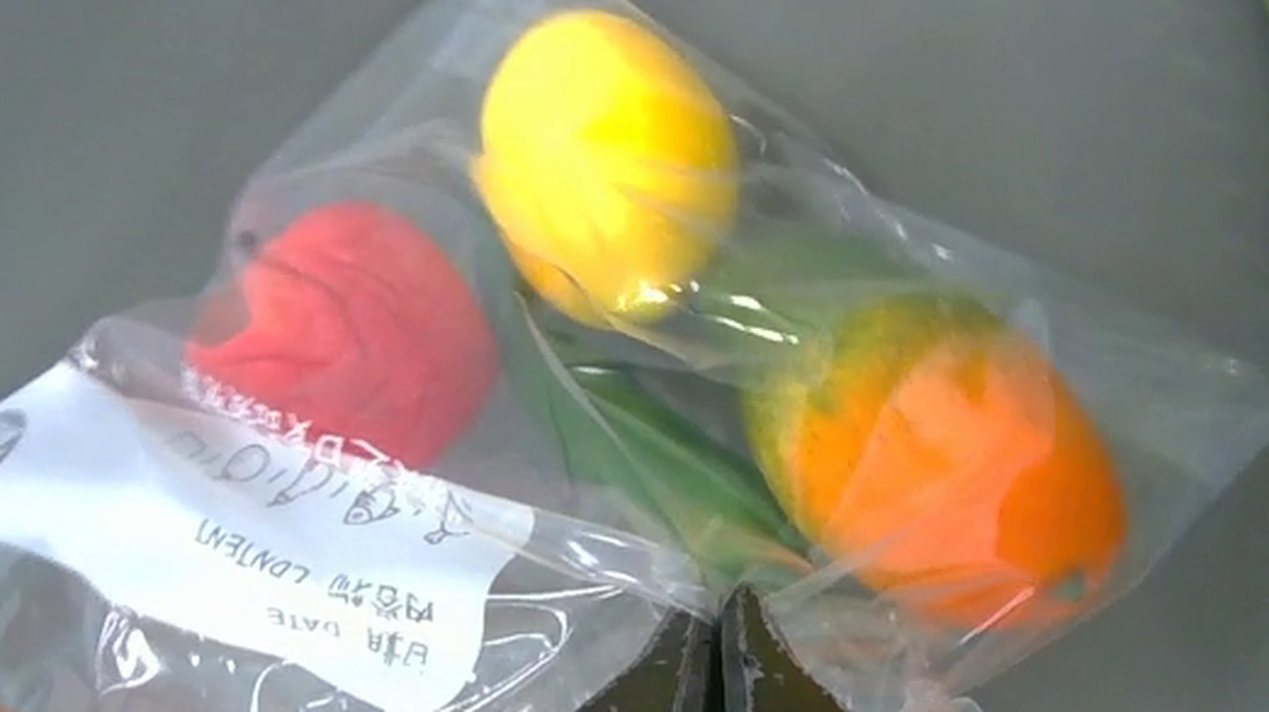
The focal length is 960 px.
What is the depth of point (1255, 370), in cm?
23.8
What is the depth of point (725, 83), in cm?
28.4
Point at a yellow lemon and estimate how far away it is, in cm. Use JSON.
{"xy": [606, 173], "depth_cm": 22.6}
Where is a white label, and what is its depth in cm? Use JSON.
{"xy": [205, 526], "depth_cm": 18.5}
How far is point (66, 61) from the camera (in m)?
0.355
